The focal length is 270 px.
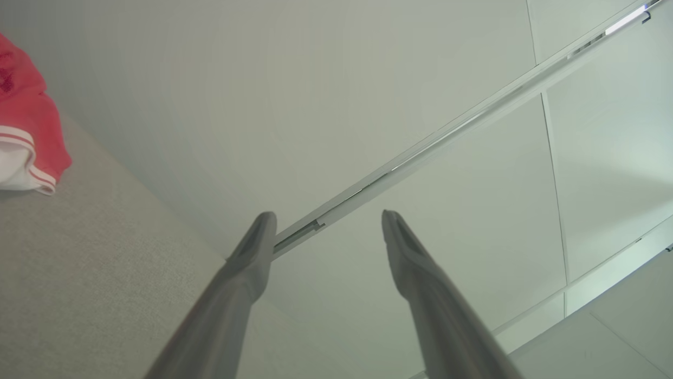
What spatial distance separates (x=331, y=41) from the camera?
59.0 cm

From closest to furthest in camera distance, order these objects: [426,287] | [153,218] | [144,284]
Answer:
[426,287] → [144,284] → [153,218]

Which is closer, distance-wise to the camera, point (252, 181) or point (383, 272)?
point (252, 181)

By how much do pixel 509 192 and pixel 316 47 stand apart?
2.499ft

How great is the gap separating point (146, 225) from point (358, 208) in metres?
0.557

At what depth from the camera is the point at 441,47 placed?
65.7cm

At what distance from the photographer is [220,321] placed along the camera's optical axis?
6.3cm

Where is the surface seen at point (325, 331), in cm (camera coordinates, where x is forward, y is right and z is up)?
(94.3, -3.9, -51.6)

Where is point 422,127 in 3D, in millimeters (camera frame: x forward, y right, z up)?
(731, 235, 169)

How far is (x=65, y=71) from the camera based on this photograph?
475mm

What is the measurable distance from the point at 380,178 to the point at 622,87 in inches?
33.32

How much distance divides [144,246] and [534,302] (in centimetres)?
150.6

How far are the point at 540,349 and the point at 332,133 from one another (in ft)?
4.355

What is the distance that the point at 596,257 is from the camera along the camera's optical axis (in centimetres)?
117.5

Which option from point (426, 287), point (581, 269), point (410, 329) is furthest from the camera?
point (581, 269)

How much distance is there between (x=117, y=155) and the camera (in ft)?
1.824

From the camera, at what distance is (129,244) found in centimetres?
27.2

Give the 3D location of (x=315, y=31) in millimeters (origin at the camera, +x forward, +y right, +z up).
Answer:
(574, -44, 338)

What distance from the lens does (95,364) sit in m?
0.175

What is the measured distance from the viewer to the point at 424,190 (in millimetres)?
808

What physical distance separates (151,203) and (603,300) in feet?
5.799

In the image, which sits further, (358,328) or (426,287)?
(358,328)

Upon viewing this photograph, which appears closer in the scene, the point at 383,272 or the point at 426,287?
the point at 426,287
